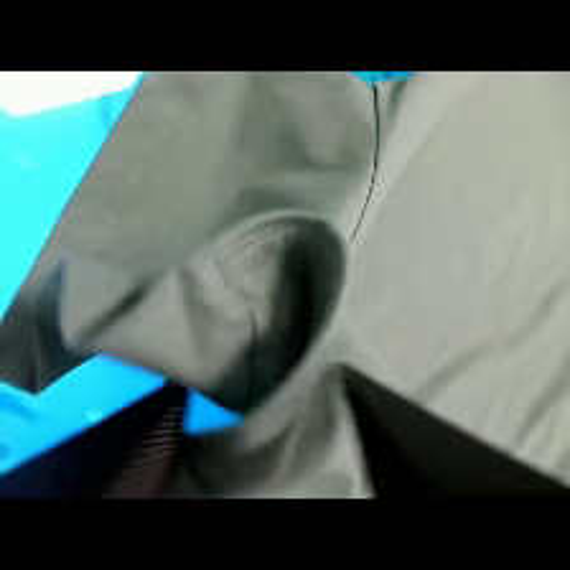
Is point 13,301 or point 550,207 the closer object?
point 13,301

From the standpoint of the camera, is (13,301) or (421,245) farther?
(421,245)

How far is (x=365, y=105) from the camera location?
1.076 ft

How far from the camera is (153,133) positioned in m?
0.275

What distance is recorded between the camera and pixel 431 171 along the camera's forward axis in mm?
354

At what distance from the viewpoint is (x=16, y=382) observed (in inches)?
10.30

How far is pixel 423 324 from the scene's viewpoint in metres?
0.367

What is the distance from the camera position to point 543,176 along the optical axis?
0.399 metres

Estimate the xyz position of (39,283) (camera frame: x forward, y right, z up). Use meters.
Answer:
(0.261, -0.097, 0.005)

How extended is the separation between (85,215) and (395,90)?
18.3 centimetres

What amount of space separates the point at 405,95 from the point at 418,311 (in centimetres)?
12.4

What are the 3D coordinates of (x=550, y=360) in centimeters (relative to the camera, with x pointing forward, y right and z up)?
(42.9, 20.0, -4.6)

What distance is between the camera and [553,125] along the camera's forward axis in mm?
398

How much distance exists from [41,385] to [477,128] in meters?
0.283

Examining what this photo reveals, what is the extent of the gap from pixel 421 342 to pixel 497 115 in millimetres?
147

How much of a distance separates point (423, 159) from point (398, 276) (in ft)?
0.225

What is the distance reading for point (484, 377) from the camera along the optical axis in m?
0.399

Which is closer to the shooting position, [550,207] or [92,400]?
[92,400]

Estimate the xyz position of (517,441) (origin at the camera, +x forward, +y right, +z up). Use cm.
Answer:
(42.4, 17.5, -10.2)

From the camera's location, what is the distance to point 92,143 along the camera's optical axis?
26.3 centimetres
